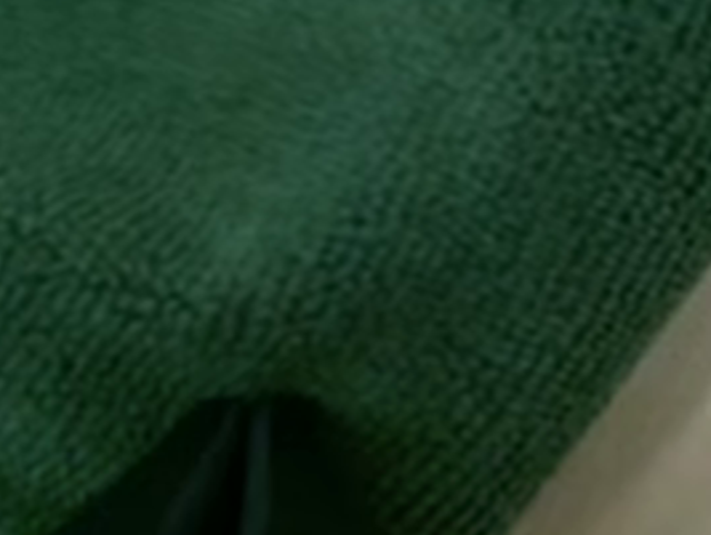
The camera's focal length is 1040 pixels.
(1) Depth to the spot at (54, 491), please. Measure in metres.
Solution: 0.114
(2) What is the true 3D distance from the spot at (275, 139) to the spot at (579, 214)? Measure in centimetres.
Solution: 3.4
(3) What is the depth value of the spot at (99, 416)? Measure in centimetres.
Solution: 11.3
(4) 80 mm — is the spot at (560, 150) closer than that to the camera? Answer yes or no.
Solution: No
